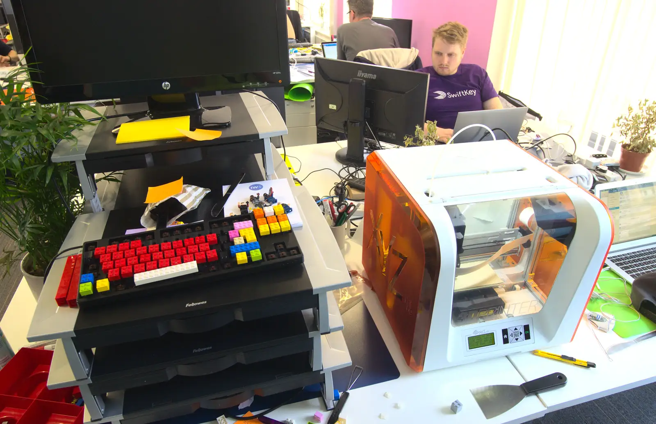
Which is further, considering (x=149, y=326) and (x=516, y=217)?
(x=516, y=217)

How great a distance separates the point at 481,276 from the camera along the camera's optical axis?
39.7 inches

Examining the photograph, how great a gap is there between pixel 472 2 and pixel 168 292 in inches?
125

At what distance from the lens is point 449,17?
3324 mm

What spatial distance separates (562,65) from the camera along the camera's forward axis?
235cm

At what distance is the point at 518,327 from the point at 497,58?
2475 millimetres

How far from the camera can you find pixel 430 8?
3580mm

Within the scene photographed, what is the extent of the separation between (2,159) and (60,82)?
206 mm

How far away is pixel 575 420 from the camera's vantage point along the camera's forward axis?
1.62 meters

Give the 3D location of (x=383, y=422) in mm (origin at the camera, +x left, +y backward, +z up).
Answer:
(-116, -836, -436)

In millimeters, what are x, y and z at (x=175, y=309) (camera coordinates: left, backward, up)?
(248, -654, -159)

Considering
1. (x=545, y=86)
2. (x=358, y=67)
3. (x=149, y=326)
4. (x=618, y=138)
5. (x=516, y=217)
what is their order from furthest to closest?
(x=545, y=86), (x=618, y=138), (x=358, y=67), (x=516, y=217), (x=149, y=326)

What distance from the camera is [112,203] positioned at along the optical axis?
3.39ft

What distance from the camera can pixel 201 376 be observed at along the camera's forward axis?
784 mm

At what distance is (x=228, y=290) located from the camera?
0.69m

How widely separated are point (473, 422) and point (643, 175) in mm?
1393

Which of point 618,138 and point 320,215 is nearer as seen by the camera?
point 320,215

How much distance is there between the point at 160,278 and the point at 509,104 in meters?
2.31

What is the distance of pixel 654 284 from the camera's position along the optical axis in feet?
3.43

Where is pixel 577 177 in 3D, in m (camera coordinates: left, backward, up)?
(-0.82, -1.32, 0.11)

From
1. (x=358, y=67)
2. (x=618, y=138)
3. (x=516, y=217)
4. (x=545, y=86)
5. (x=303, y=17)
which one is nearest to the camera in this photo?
(x=516, y=217)

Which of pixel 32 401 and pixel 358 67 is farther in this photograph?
pixel 358 67

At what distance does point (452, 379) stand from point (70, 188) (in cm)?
105
